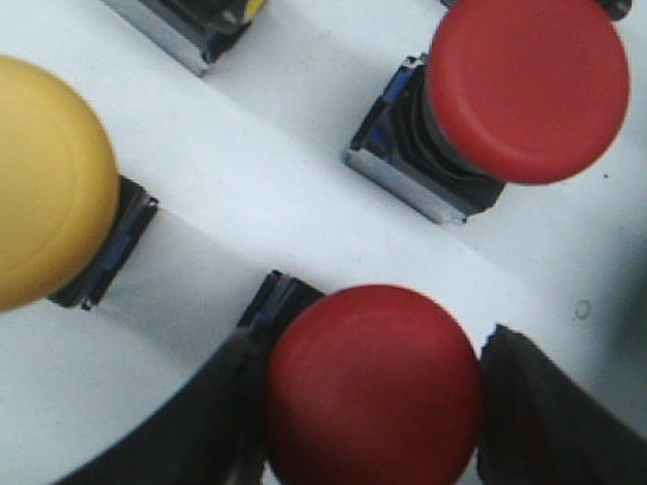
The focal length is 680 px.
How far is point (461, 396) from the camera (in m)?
0.111
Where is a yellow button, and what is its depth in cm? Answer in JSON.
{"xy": [25, 182], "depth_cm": 9.8}
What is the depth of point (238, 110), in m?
0.182
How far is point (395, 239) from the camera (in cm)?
19.0
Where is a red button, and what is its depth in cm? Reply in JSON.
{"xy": [525, 72], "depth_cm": 12.0}
